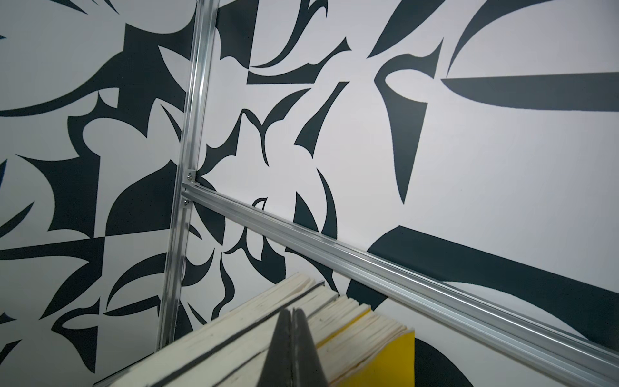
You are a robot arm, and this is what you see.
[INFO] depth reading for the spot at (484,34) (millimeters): 226
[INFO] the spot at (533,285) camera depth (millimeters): 210
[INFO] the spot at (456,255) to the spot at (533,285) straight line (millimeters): 62
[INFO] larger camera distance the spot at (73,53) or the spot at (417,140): spot at (73,53)
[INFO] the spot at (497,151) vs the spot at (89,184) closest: spot at (497,151)
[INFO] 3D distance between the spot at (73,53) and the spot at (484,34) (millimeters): 581
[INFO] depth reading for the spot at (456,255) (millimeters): 243
